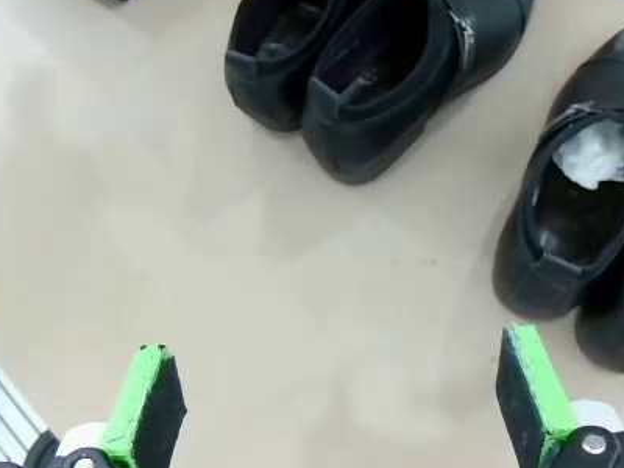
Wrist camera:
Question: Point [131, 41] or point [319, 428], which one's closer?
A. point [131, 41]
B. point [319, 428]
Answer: B

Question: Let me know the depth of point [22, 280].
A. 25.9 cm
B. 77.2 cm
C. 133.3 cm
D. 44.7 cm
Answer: D

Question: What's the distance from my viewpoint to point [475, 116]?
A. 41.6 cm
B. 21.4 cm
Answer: A

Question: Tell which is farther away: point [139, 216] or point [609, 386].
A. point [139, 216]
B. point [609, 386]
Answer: A

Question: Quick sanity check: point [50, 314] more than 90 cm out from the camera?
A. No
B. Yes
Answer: A

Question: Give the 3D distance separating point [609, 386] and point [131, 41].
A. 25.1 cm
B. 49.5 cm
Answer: B

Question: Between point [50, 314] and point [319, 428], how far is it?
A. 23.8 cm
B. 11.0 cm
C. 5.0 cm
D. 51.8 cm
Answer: A

